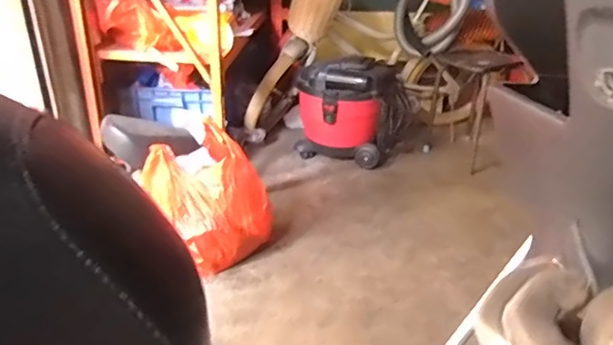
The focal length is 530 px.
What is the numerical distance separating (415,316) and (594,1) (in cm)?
102.9

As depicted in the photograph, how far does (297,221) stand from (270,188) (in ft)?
0.853

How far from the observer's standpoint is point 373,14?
2.372 meters

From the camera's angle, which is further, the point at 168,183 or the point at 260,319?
the point at 168,183

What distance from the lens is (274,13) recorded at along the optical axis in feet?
8.693

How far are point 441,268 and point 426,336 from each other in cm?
26.8

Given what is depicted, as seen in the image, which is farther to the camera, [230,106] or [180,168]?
[230,106]

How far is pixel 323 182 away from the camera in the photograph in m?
1.849

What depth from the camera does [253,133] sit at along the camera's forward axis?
2188 mm

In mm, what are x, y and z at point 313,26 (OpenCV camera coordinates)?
(30, -564, 2094)

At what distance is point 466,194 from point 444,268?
1.520 feet

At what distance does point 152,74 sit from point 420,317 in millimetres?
1223

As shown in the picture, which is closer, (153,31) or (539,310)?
(539,310)

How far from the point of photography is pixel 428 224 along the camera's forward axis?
1.652 m

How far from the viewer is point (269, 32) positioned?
106.66 inches

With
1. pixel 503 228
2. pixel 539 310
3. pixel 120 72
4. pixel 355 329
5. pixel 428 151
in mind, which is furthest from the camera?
pixel 428 151

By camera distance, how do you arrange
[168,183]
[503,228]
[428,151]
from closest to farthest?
[168,183] → [503,228] → [428,151]

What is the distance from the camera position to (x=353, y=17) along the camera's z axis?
2291 millimetres

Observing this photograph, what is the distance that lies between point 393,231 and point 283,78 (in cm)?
89.7

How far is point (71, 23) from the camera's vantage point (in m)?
1.570

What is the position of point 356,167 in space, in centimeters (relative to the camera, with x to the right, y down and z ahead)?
(19.0, -1.8, 198.8)

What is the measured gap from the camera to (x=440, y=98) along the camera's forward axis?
2383 mm

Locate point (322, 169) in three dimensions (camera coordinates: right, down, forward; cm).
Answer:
(6.3, -1.1, 198.8)
